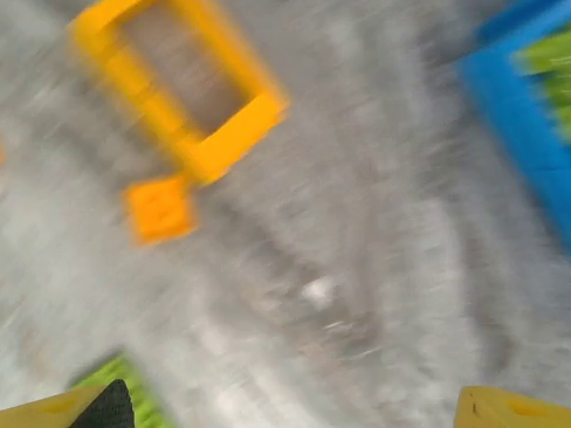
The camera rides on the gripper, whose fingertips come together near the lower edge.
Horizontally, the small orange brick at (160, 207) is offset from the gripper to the left.
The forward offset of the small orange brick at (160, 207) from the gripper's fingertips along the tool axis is 161 millimeters.
